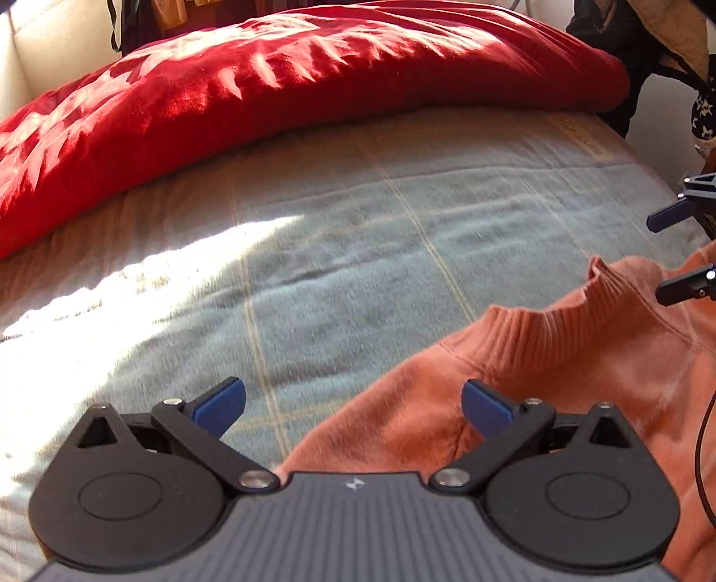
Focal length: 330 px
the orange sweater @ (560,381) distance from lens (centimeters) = 19
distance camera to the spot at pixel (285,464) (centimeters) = 18
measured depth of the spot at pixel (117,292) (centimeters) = 26
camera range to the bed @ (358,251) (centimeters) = 28
